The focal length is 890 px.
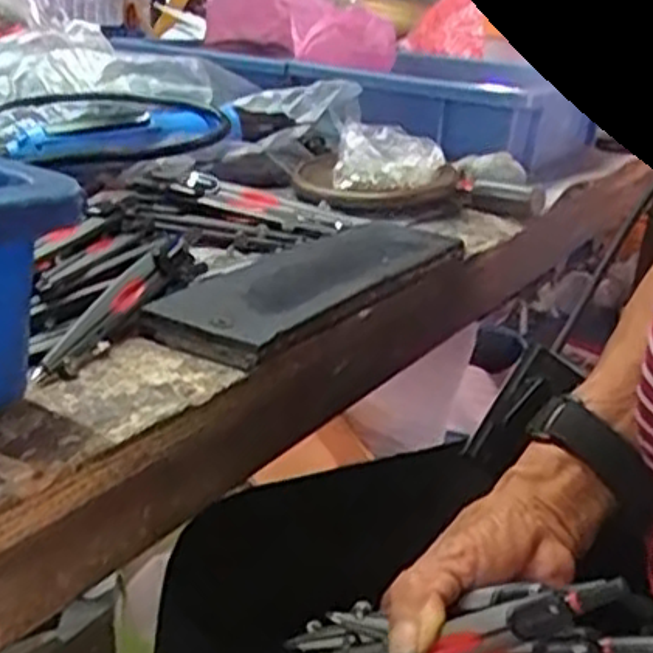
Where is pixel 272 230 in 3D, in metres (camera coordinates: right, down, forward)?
(-0.031, -0.055, 0.505)

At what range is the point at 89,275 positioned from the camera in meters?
0.36

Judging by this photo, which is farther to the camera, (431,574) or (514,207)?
(514,207)

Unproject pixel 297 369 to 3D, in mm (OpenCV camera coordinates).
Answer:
(-12, 18, 370)

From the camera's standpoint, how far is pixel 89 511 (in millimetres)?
275

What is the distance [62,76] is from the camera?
2.164 feet

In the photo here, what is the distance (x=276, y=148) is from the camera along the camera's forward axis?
64.6 cm

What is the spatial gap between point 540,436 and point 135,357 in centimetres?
19.4

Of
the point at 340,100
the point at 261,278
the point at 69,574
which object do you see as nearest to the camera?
the point at 69,574

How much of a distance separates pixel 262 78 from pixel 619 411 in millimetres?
452

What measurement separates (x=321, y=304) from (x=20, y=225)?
157mm

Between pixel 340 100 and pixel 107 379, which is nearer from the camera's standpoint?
pixel 107 379

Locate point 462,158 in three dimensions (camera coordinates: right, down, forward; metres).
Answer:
(0.102, -0.125, 0.665)

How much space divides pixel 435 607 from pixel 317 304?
0.431 feet

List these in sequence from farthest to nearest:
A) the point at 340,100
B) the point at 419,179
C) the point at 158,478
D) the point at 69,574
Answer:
the point at 340,100 > the point at 419,179 > the point at 158,478 > the point at 69,574

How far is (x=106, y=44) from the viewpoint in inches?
33.58

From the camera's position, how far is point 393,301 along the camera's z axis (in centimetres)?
44.0

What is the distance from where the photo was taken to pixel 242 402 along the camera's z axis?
33.6cm

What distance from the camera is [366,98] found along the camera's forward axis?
0.69m

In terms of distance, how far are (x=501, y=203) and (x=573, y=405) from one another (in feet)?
0.83

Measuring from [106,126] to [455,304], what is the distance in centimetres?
26.5

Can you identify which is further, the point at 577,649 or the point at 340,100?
the point at 340,100

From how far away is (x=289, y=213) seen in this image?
0.53 m
